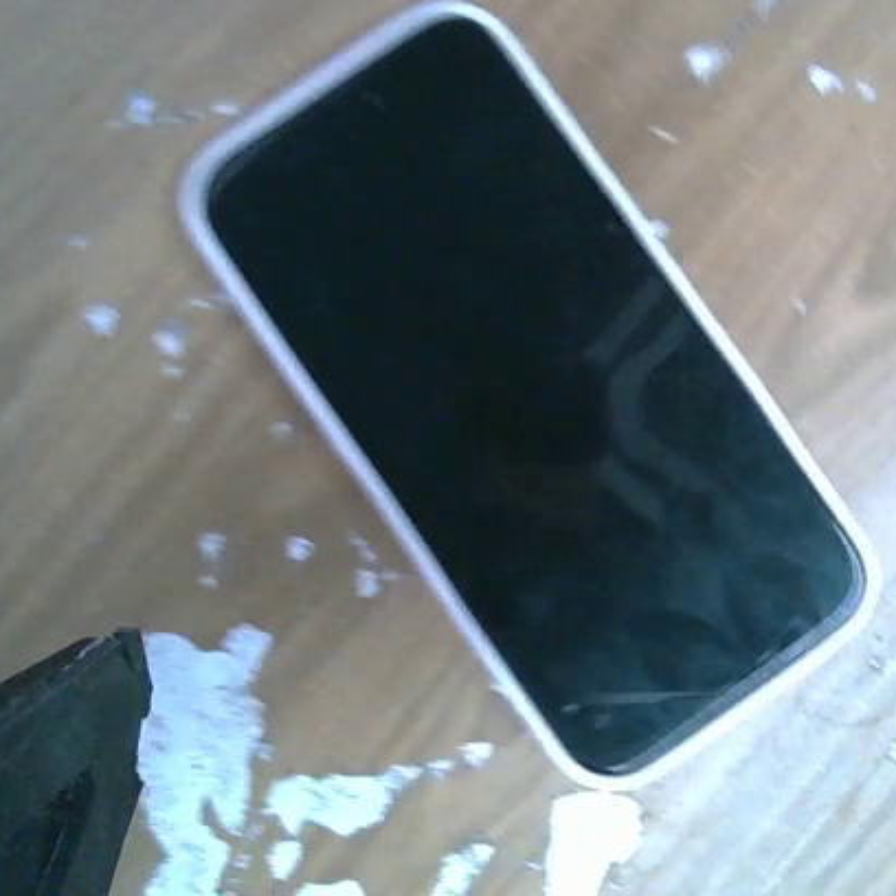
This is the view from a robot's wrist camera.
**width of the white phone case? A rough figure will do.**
~0.08 m.

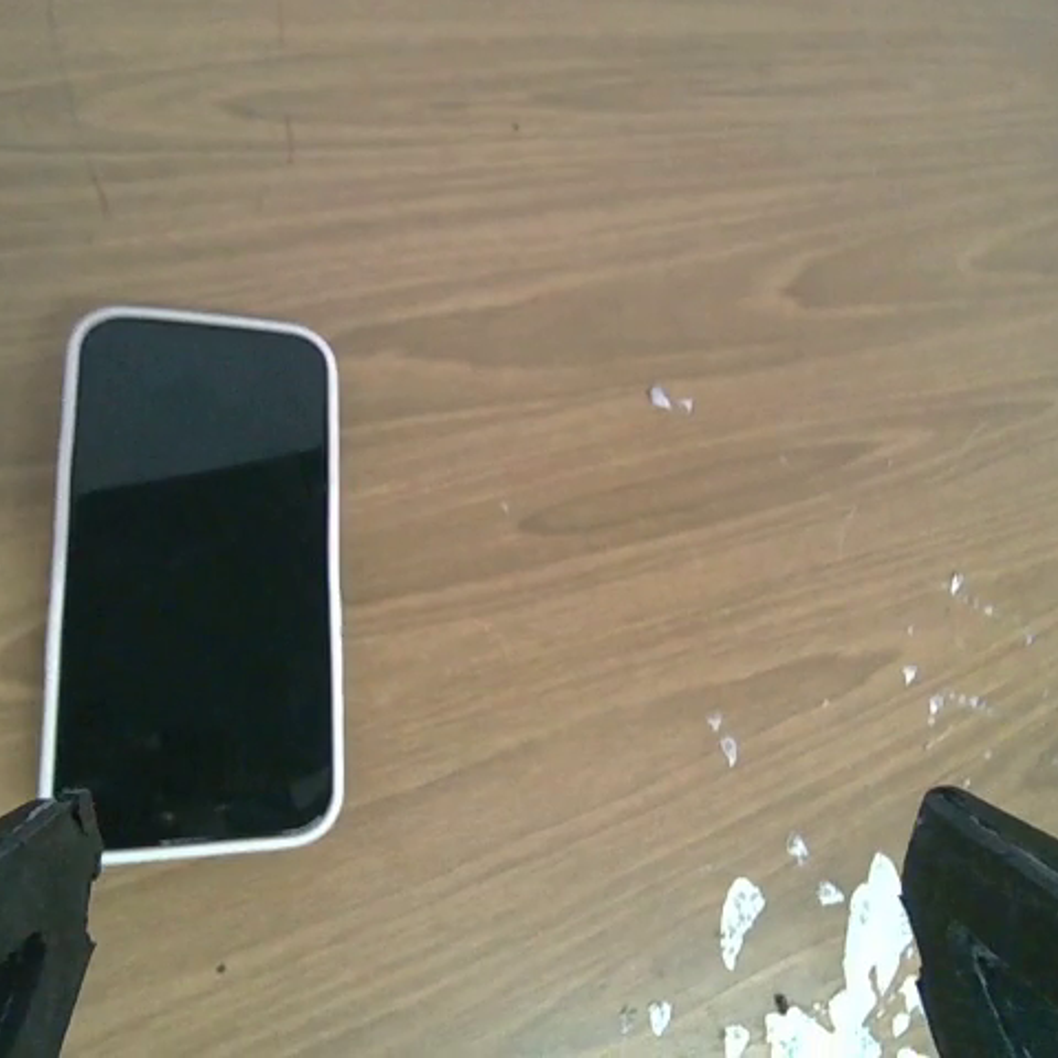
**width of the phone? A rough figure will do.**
~0.07 m.

